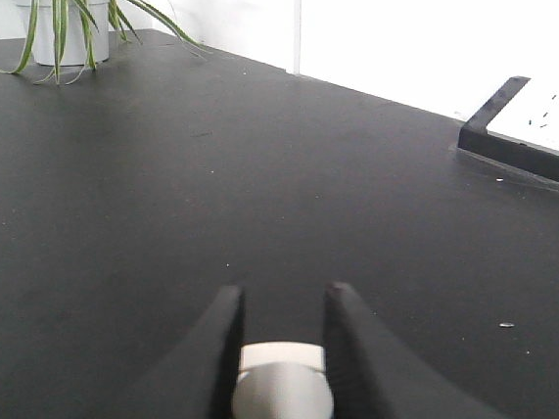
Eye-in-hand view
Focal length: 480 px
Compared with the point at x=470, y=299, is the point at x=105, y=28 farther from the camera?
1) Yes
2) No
1
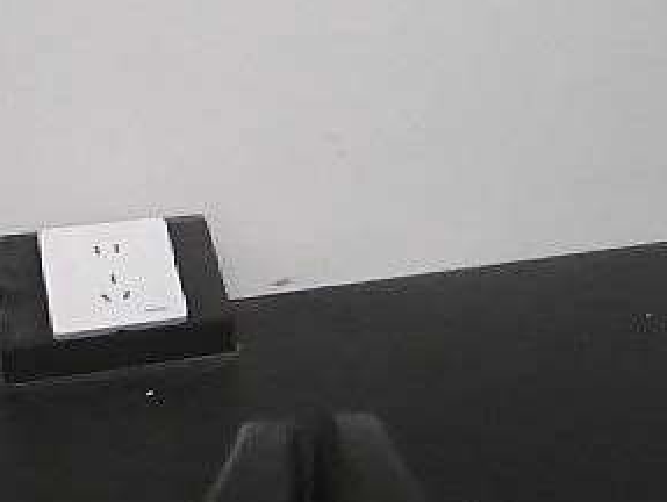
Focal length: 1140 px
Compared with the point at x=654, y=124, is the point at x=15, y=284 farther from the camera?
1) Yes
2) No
2
